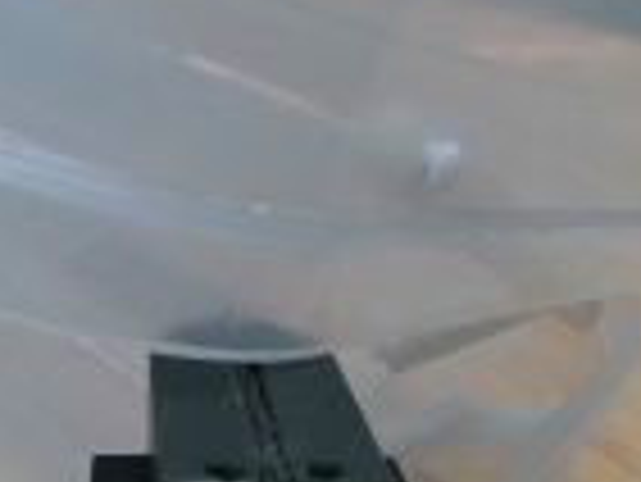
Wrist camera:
From where the picture was taken, point (188, 325) is about 4.5 in away.
The distance of point (175, 475) from point (188, 325) is about 1.4 in.
In this image, the depth of point (315, 379) is roughly 4.3 in.
The distance from point (315, 343) to point (315, 379) is 0.5 in.
Along the camera's viewing axis, point (315, 343) is 4.8 in out.
Weighing point (175, 475) against point (638, 402) for camera distance, the nearer is point (175, 475).
